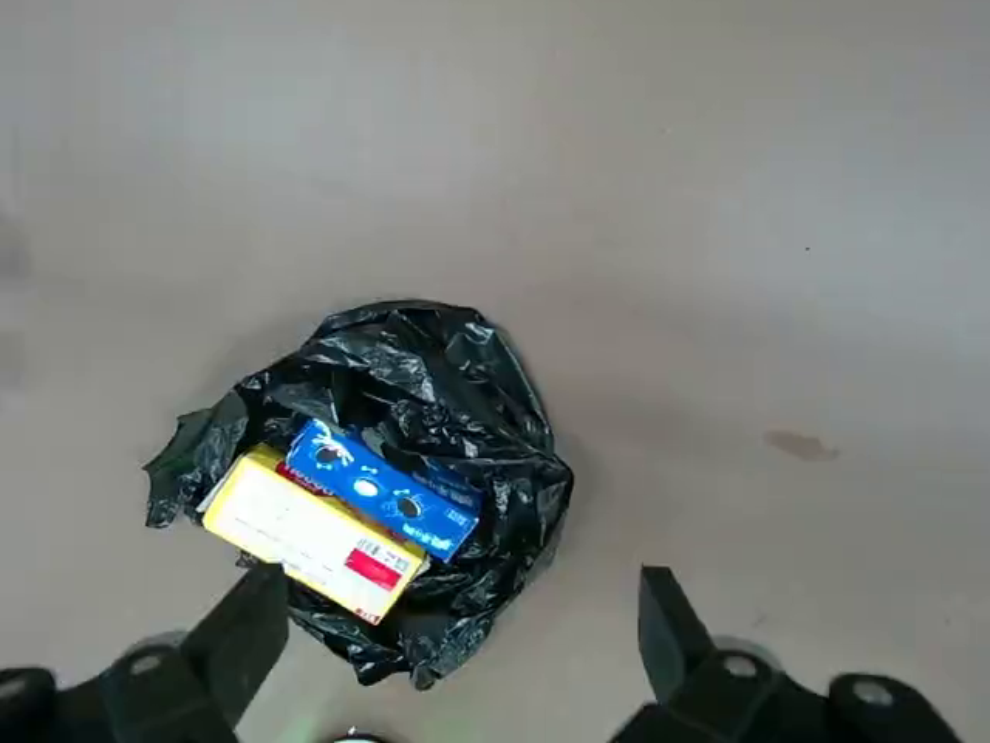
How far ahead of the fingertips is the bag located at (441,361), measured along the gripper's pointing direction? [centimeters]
33.2 centimetres
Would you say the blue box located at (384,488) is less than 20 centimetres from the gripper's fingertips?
Nope
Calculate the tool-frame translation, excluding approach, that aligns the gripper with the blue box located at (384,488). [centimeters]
Left by 10.0 centimetres / down by 9.6 centimetres
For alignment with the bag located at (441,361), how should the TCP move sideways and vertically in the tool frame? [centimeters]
Left by 4.2 centimetres / up by 2.4 centimetres
